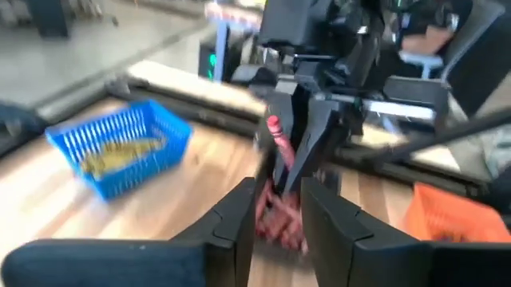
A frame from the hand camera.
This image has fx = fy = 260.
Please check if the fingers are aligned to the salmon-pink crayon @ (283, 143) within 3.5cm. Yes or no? Yes
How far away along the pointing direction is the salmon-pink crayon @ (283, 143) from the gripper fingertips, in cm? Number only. 9.3
